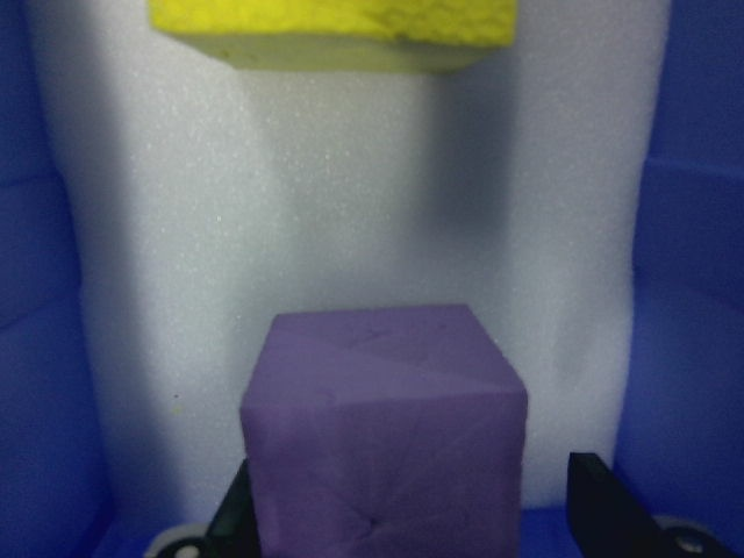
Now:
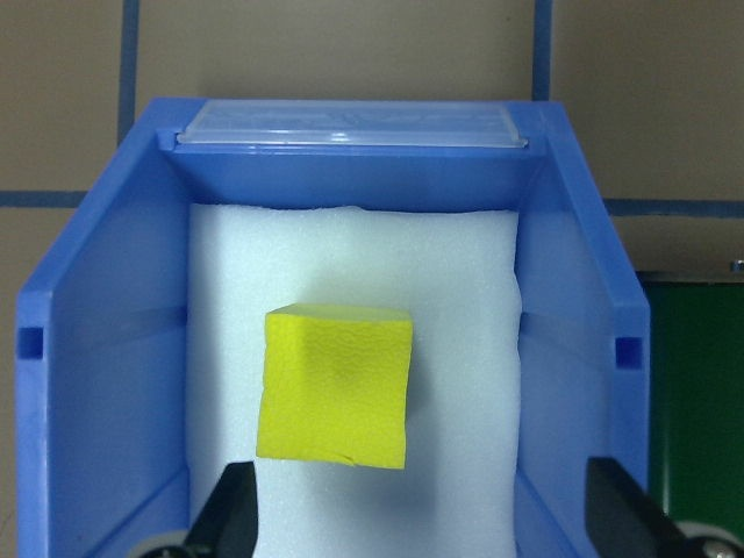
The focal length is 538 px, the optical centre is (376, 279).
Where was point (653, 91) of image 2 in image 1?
out of view
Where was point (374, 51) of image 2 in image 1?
out of view
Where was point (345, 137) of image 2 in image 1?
out of view
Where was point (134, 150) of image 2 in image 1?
out of view
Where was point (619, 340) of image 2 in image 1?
out of view
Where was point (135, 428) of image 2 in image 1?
out of view
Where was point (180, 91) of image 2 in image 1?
out of view
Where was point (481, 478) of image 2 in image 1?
[587, 179]
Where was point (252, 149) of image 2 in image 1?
out of view
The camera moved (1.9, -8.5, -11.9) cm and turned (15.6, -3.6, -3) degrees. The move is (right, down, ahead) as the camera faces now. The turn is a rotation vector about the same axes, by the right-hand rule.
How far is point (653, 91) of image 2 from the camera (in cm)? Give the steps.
In image 1: out of view, so can't triangulate
Depth by eye ≈ 30.2 cm
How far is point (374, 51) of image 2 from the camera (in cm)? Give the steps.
In image 1: out of view, so can't triangulate
Depth by eye ≈ 30.8 cm
